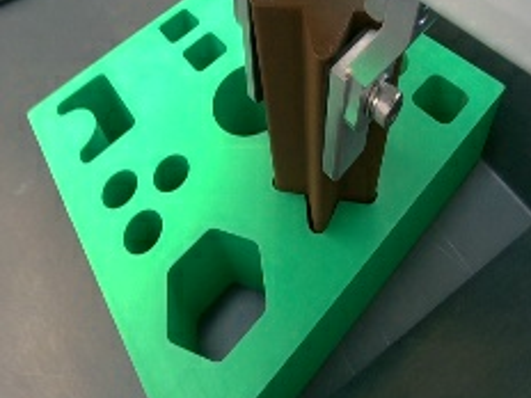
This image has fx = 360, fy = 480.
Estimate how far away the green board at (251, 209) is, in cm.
22.6
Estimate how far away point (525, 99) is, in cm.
21.7
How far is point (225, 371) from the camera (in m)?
0.157
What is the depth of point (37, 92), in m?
0.351
